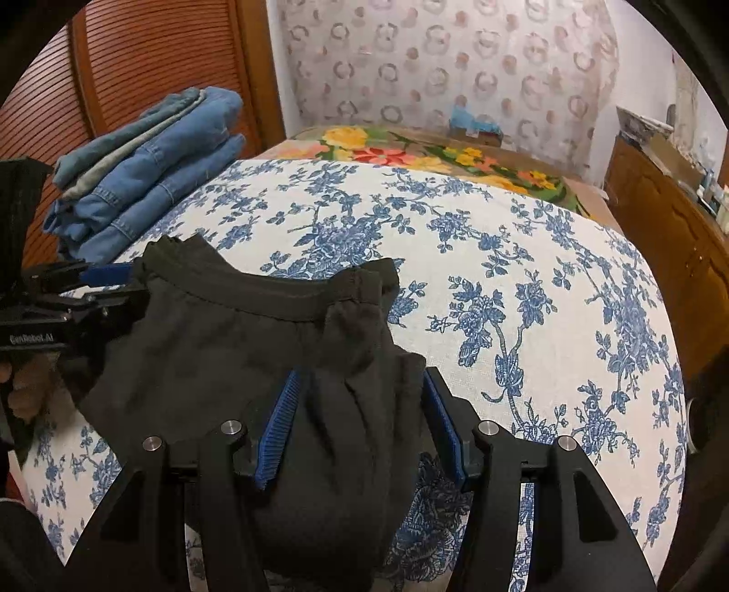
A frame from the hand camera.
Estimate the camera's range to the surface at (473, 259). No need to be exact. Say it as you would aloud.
Eighteen centimetres.
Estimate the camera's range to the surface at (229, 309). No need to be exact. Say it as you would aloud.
Fifteen centimetres.
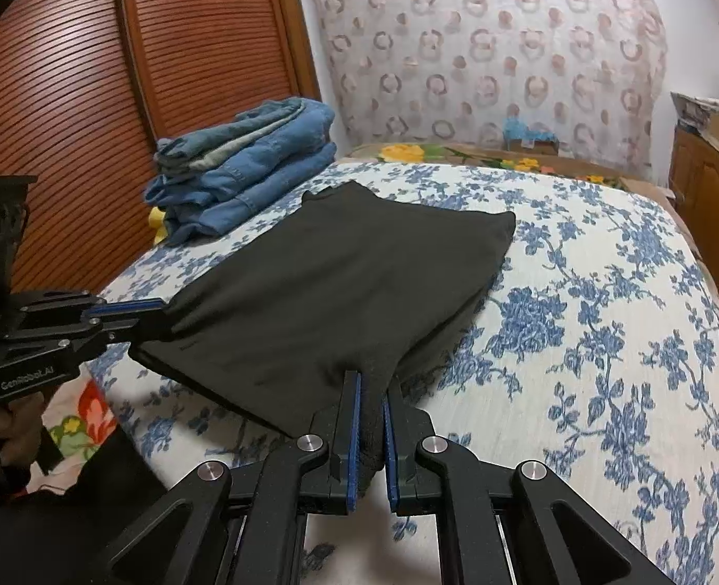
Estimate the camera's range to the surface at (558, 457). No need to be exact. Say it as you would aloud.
Twelve centimetres.
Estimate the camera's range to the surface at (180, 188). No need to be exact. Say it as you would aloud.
Thirty-eight centimetres.
